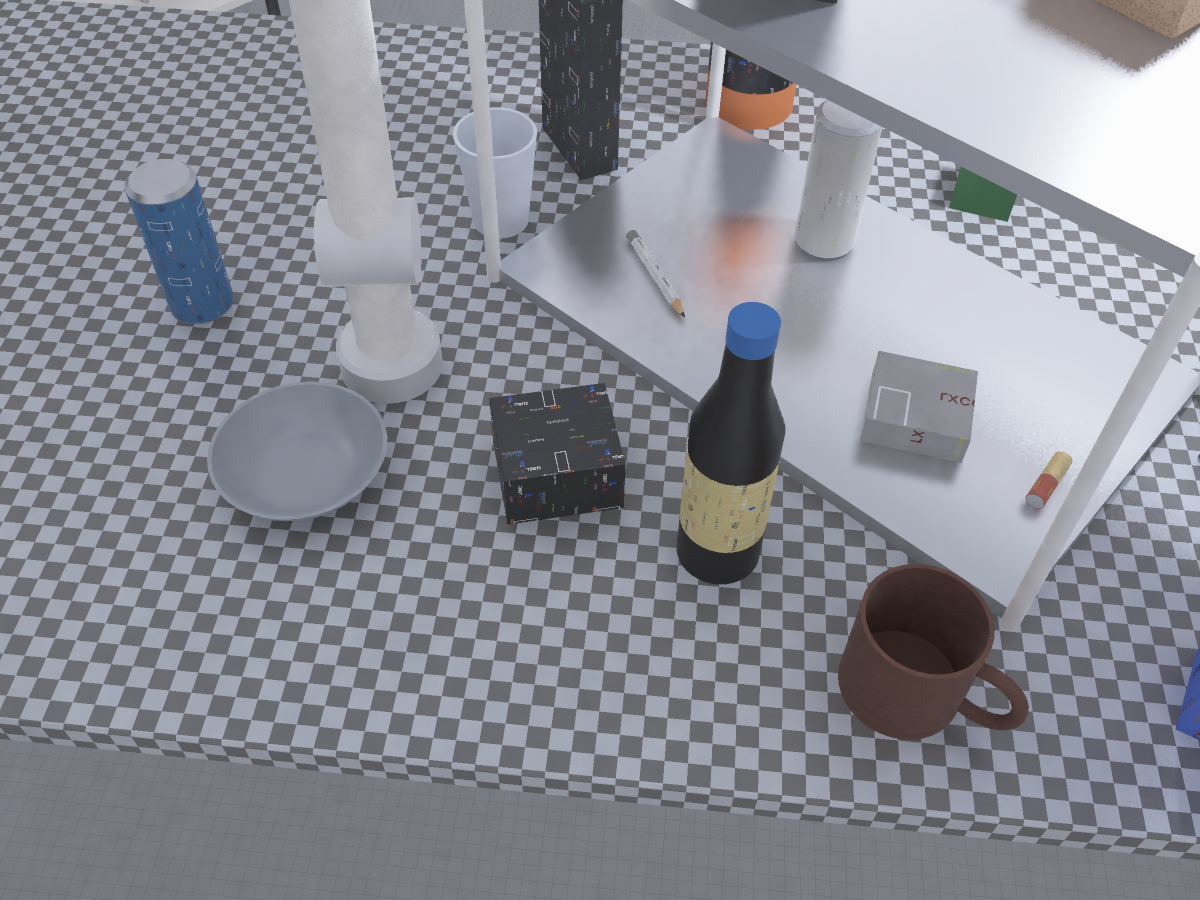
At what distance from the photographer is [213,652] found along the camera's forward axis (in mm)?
794

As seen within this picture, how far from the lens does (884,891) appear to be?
59.38 inches

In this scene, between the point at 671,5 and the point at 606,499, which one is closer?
the point at 671,5

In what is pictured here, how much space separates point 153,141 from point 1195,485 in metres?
0.970

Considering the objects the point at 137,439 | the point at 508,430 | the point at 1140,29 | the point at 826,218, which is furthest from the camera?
the point at 826,218

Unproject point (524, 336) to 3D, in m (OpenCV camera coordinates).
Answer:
(-0.063, -0.094, 0.983)

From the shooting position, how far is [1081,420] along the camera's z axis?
2.997 ft

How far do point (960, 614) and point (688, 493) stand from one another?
0.623 ft

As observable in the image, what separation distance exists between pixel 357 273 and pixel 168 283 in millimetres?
209

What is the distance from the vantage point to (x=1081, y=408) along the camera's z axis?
0.921 meters

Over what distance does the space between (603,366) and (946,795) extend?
0.420 m

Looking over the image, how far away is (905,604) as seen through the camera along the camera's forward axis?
77.9 centimetres

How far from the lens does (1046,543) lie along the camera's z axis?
0.736 m

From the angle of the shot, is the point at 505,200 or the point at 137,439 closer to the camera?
the point at 137,439

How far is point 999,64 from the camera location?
657 mm

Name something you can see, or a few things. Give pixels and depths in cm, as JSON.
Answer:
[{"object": "box", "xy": [920, 406], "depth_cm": 88.4}, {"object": "cup", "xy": [507, 168], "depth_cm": 99.0}]

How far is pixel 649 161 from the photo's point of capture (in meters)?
1.108

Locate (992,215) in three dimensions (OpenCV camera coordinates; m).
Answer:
(0.359, -0.214, 1.082)
